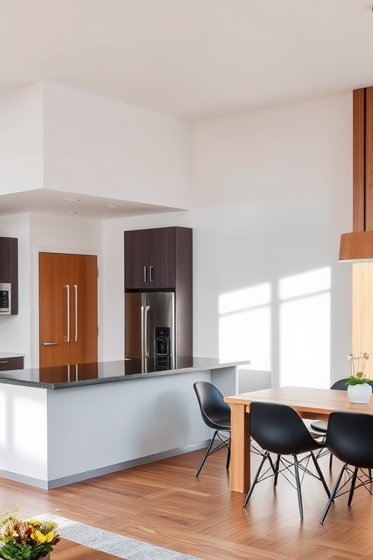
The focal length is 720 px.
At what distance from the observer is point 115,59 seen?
614cm

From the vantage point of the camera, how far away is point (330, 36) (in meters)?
5.75

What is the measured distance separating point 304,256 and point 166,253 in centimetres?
157

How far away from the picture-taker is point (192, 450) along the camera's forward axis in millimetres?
6680

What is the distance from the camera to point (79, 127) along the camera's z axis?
6954mm

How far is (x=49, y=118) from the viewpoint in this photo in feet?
21.7

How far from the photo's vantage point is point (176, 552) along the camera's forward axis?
3.94m

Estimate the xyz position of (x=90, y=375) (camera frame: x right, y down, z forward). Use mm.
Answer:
(-754, 746, 5590)

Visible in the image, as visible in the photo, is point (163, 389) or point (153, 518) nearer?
point (153, 518)

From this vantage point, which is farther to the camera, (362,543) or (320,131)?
(320,131)

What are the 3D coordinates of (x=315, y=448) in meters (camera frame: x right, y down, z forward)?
(0.86, 1.13, 4.83)

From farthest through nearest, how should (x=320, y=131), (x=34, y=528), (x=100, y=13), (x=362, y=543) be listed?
(x=320, y=131)
(x=100, y=13)
(x=362, y=543)
(x=34, y=528)

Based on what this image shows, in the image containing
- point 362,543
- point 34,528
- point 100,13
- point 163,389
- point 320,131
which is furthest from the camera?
point 320,131

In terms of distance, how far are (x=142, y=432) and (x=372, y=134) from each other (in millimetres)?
3487

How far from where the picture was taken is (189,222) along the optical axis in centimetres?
844

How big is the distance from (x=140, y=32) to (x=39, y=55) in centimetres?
91

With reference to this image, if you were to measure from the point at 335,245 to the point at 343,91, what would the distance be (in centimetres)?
146

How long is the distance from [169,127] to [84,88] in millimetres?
1439

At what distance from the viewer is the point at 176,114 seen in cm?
803

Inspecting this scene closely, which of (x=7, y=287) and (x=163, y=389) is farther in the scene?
(x=7, y=287)

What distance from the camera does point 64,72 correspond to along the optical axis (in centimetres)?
639

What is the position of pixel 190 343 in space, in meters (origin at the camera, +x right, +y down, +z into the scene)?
(0.05, 0.73, 8.33)

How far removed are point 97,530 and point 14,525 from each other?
2.02 metres
